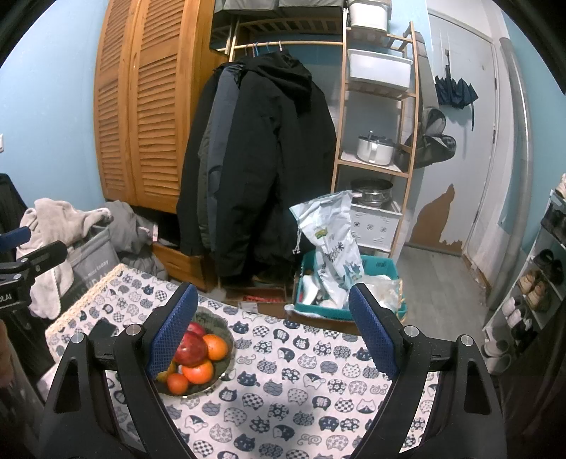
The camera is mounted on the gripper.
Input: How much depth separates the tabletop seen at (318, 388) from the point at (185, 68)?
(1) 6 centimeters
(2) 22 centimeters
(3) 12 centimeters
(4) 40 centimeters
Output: (2) 22 centimeters
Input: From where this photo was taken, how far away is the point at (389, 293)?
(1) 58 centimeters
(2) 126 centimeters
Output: (1) 58 centimeters
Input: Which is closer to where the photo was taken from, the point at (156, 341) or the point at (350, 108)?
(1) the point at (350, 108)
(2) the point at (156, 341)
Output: (2) the point at (156, 341)
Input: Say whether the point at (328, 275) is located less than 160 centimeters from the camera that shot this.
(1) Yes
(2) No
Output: (1) Yes
